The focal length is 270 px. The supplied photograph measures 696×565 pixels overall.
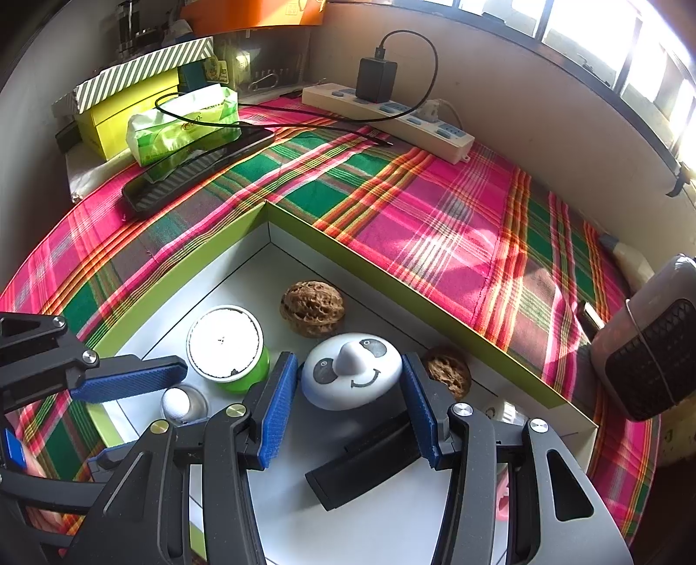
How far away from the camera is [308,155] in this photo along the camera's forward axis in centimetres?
24.0

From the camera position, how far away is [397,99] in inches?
14.52

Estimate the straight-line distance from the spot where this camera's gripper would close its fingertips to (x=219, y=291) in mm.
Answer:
85

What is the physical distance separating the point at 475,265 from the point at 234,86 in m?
0.459

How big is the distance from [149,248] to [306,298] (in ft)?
0.458

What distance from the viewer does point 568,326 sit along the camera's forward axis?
6.59 inches

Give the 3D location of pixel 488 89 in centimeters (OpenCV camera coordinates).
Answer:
(21.6, -30.7, 27.6)

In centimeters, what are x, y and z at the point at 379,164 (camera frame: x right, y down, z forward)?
(3.3, -12.5, 24.2)

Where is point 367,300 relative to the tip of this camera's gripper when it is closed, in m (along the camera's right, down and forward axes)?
(0.010, -0.032, 0.014)

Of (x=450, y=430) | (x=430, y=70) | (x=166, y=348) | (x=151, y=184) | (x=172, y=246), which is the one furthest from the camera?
(x=430, y=70)

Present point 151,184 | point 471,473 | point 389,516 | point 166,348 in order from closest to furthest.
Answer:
point 471,473
point 389,516
point 166,348
point 151,184

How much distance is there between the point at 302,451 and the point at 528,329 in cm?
16.9

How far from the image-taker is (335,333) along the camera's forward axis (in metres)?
0.140

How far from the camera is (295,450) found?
0.107 meters

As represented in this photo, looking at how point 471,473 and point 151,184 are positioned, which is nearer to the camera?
point 471,473

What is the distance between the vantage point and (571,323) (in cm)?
16.8

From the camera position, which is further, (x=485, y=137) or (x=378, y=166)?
(x=485, y=137)

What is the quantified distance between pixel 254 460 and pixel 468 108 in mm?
475

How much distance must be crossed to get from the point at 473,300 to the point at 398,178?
0.442 ft

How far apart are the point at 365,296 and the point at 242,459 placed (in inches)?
3.97

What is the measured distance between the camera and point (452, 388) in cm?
10.8

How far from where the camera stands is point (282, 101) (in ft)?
1.114

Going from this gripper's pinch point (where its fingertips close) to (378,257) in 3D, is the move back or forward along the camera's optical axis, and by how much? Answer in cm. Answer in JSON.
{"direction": "forward", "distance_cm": 4.6}

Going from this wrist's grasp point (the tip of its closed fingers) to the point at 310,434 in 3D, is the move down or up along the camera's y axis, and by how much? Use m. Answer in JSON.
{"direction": "down", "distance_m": 0.031}

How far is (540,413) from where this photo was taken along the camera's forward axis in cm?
11.3

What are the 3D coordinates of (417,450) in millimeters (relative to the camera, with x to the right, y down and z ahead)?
(30, 66, 95)
